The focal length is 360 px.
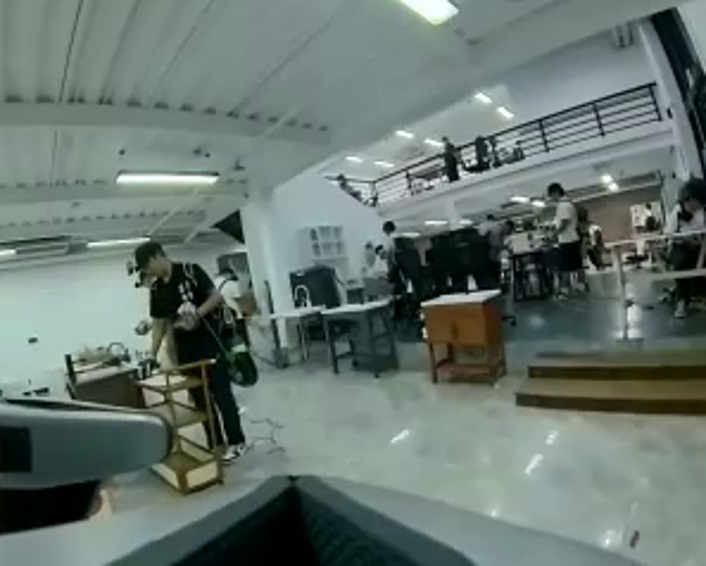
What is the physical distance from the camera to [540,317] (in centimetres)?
382.0

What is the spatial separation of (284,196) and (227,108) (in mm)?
2138

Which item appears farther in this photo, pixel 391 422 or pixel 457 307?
pixel 457 307

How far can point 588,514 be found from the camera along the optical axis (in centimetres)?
119.7

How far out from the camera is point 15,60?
4.674 ft

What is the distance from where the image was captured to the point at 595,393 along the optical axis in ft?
6.882

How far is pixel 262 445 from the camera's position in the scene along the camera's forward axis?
2.385 metres

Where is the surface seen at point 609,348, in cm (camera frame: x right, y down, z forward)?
(197.5, 47.9, 248.4)

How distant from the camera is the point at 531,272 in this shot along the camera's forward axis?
507.8cm

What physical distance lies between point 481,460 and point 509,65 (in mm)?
2904

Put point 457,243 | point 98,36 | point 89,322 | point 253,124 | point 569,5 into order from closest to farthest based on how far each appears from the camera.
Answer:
point 98,36 < point 569,5 < point 253,124 < point 457,243 < point 89,322

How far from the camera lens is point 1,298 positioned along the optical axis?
12.084ft

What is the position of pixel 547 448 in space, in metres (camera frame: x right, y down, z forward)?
(1.091, 0.889, 1.783)

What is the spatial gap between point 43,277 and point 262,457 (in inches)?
178.36

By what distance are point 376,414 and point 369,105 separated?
298.7cm

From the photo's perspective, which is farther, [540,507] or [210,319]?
[210,319]

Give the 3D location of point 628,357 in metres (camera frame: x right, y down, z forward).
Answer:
(2.000, 0.516, 2.288)

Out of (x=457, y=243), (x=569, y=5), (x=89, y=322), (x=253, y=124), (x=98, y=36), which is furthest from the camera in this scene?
(x=89, y=322)

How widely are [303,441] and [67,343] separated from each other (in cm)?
421.5

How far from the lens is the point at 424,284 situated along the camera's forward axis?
4.050m

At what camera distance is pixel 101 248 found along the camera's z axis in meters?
4.632

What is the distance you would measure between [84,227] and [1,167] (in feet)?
6.551

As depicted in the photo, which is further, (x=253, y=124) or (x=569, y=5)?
(x=253, y=124)
